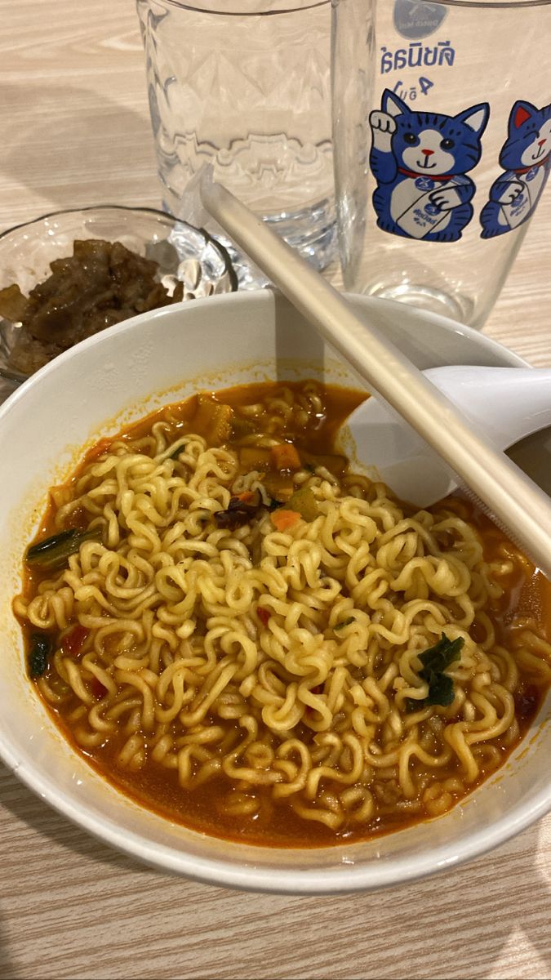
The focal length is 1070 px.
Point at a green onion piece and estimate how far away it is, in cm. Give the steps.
Pixel: (437, 673)
Edges: (425, 706), (448, 639)
Size in the image = √((448 - 425)² + (706 - 639)²) = 71 px
Physical size ≈ 2.0 cm
Distance = focal length · physical size / size in the image = 1070 · 2.0 / 71 = 30.1 cm
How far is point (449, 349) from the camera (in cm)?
33.5
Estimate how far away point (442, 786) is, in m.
0.28
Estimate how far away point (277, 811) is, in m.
0.28
